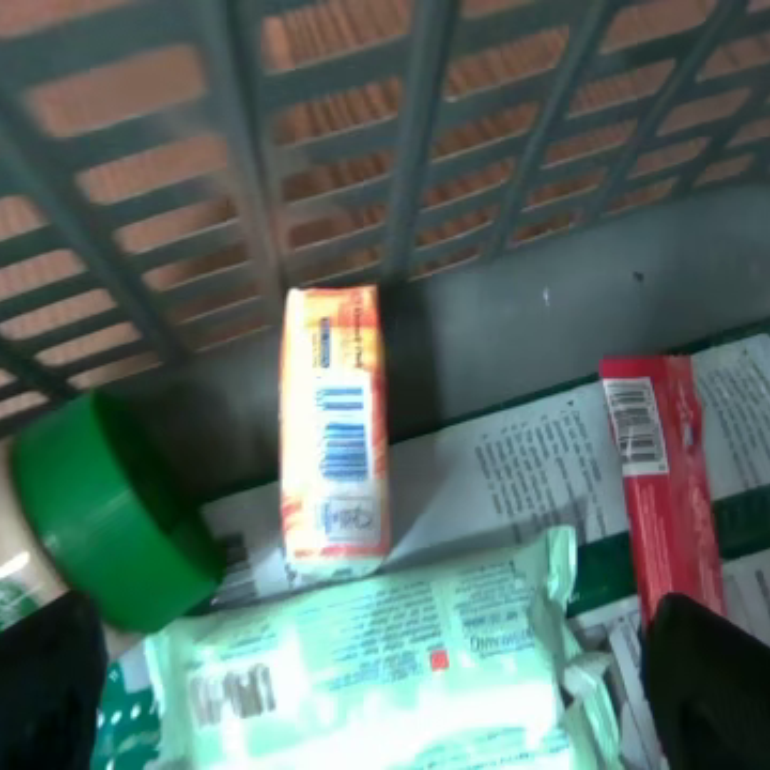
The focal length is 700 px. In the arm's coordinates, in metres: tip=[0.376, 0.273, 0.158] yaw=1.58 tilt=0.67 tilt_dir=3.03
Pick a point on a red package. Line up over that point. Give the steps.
Red package: pixel (651, 386)
Spot straight below the gripper: (328, 577)
Error right in the image ~ 0.106 m
Error up in the image ~ 0.062 m
Image right, in the arm's axes = (cos(yaw), sin(yaw)) = (cos(1.58), sin(1.58)) = (-0.009, 1.000)
Image up, in the arm's axes = (-sin(yaw), cos(yaw)) = (-1.000, -0.009)
Move = error right * image right + error up * image up = 0.106 * (-0.009, 1.000) + 0.062 * (-1.000, -0.009) = (-0.063, 0.105) m
New position = tip + move = (0.376, 0.273) + (-0.063, 0.105) = (0.313, 0.378) m
Distance to move = sqrt((-0.063)**2 + 0.105**2) = 0.122 m
Lined up already (within 0.02 m)? 0.122 >= 0.02, so no
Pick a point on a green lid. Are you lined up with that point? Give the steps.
Green lid: pixel (118, 527)
Spot straight below the gripper: (328, 577)
Error right in the image ~ -0.051 m
Error up in the image ~ 0.014 m
Image right, in the arm's axes = (cos(yaw), sin(yaw)) = (cos(1.58), sin(1.58)) = (-0.009, 1.000)
Image up, in the arm's axes = (-sin(yaw), cos(yaw)) = (-1.000, -0.009)
Move = error right * image right + error up * image up = -0.051 * (-0.009, 1.000) + 0.014 * (-1.000, -0.009) = (-0.014, -0.051) m
New position = tip + move = (0.376, 0.273) + (-0.014, -0.051) = (0.362, 0.222) m
Distance to move = sqrt((-0.014)**2 + (-0.051)**2) = 0.053 m
Lined up (within 0.02 m)? 0.053 >= 0.02, so no
